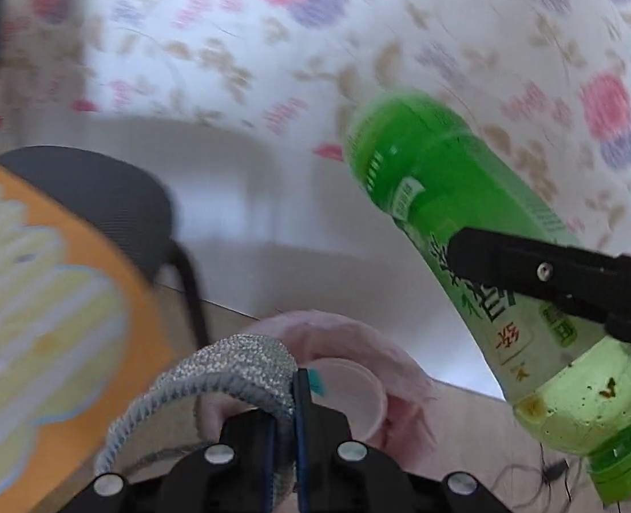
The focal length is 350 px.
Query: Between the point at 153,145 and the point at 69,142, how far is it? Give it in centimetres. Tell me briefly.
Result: The distance of the point at 69,142 from the point at 153,145 is about 23.6 cm.
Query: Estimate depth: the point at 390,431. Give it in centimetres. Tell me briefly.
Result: The estimated depth of the point at 390,431 from the camera is 40.5 cm.
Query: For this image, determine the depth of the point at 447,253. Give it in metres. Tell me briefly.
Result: The camera is separated from the point at 447,253 by 0.126 m.
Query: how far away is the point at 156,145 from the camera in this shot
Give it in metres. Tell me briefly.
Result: Relative to the camera, the point at 156,145 sits at a depth of 0.579 m.
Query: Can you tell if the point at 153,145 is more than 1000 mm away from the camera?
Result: no
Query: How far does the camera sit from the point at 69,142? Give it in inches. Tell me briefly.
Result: The camera is separated from the point at 69,142 by 23.7 in.
